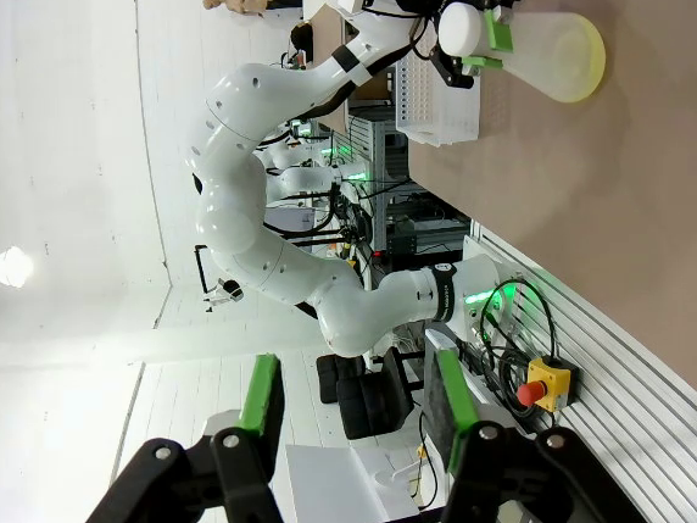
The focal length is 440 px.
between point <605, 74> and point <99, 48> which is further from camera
point <99, 48>
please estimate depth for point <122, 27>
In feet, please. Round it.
around 11 ft
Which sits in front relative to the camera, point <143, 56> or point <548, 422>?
point <548, 422>
